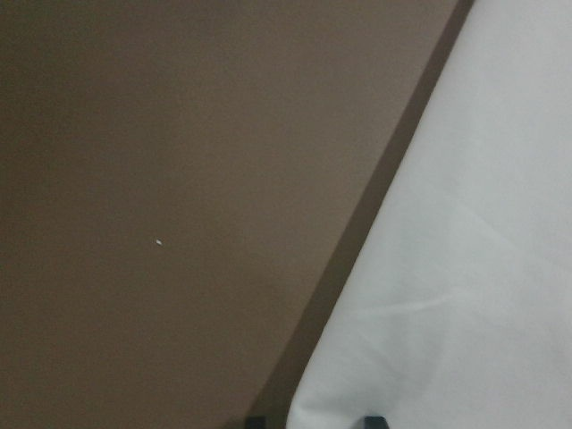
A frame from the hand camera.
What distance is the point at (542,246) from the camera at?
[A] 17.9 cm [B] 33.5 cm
[A]
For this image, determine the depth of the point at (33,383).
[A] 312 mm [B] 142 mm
[B]
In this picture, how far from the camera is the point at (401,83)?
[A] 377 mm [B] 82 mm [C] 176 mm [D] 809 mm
[C]
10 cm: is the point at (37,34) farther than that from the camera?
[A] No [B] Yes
[B]
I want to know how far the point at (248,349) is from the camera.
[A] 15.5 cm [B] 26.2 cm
[A]
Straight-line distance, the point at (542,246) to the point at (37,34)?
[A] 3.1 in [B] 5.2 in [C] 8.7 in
[C]
